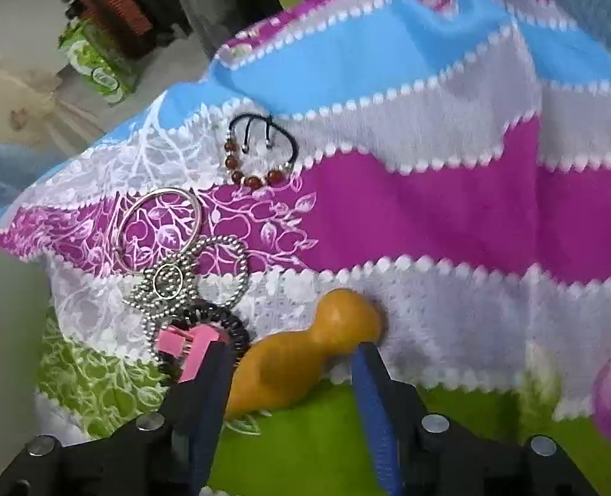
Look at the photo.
Q: Report the depth value at the surface at (90,41). Give it in cm. Roughly is fine.
A: 103 cm.
Q: The bed cover near (411,203) is how far from the camera? Give it in cm. Roughly is fine.
A: 17 cm.
Q: What's the range from the camera to the surface at (233,165)? Give it in cm. Roughly is fine.
A: 23 cm.
Q: Looking at this photo, what's the depth of the surface at (508,68)? Give it in cm. Roughly is fine.
A: 14 cm.
Q: What's the distance to the surface at (242,115) from the camera position? Give it in cm. Roughly is fine.
A: 22 cm.
Q: Order the surface at (541,428) and the surface at (157,372) by distance to the camera: which is closest?
A: The surface at (541,428).
Q: How far off is the surface at (154,115) from whoever took this picture? Give it in cm. Roughly is fine.
A: 27 cm.
Q: Please determine how far apart the surface at (233,165) and the surface at (154,115) are. Give it in cm. Roughly is fine.
A: 10 cm.
